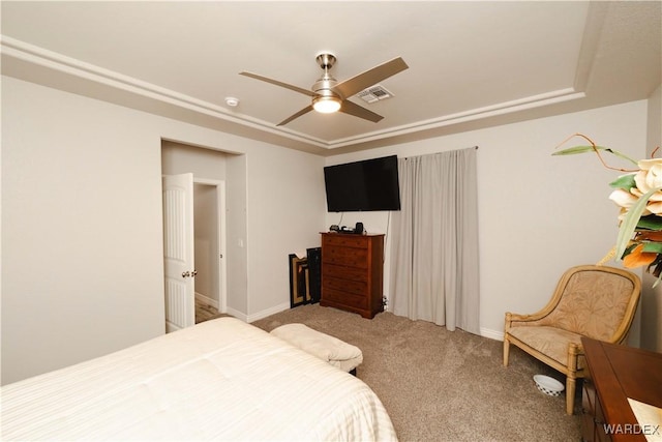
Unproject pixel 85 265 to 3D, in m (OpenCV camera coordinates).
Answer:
(-2.22, 0.40, 2.31)

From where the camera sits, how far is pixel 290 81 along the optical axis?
222cm

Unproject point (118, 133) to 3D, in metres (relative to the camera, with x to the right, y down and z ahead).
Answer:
(-2.05, -0.85, 2.47)

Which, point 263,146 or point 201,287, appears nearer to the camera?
point 263,146

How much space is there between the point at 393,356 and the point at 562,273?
2020mm

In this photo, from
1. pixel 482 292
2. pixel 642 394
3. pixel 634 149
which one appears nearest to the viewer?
pixel 642 394

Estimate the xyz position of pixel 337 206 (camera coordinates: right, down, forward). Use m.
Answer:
(0.12, -0.25, 4.43)

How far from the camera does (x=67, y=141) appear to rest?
2.21 meters

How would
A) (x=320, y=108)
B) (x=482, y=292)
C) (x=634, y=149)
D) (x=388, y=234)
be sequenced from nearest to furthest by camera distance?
1. (x=320, y=108)
2. (x=634, y=149)
3. (x=482, y=292)
4. (x=388, y=234)

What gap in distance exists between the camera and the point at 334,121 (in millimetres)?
3178

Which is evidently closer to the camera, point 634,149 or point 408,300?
point 634,149

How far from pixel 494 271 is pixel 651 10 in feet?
8.24

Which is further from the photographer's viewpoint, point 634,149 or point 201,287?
point 201,287

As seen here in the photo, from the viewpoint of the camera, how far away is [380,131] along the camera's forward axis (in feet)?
11.5

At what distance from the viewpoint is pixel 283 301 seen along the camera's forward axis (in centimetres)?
409

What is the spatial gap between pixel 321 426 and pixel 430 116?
3.10 metres

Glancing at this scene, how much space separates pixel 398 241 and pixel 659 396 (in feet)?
9.33

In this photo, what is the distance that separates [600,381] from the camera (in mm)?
1110

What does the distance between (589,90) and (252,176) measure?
368 cm

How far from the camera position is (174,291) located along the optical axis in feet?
9.75

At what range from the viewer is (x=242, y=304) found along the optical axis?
373 centimetres

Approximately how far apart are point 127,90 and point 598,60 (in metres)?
3.63

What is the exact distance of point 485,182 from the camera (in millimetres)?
3186
